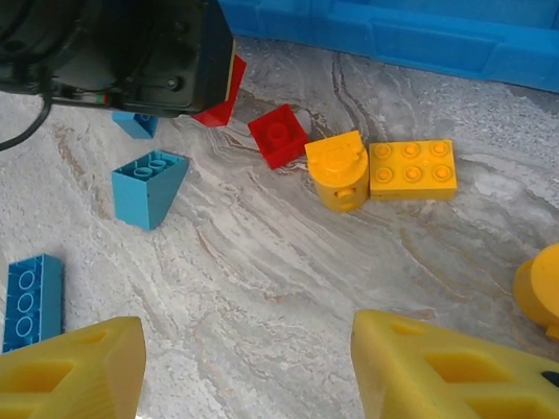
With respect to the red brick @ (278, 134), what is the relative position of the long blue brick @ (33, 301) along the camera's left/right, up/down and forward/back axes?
16.8 cm left, 11.5 cm down, 0.0 cm back
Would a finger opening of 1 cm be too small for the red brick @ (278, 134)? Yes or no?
yes
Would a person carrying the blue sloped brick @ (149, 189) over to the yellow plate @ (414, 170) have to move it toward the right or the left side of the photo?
right
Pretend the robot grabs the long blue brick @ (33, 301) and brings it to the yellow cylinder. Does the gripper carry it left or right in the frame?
right
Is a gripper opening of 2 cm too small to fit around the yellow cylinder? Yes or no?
yes
